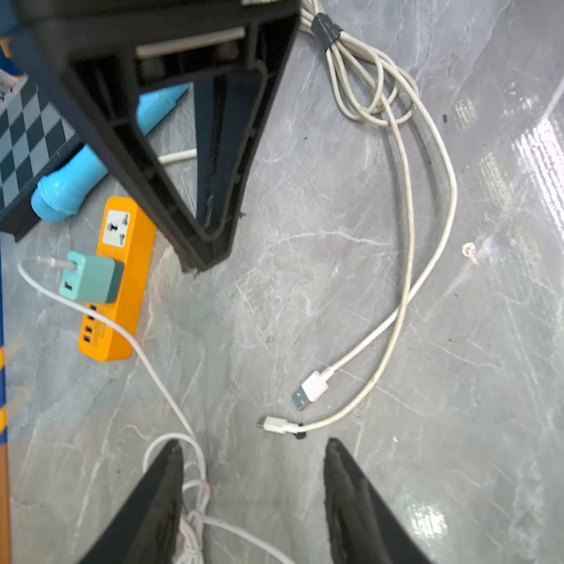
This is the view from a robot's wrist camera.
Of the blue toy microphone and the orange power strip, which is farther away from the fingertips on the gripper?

The blue toy microphone.

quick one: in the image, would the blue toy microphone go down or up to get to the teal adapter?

Down.

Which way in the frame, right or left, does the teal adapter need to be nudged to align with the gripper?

Right.

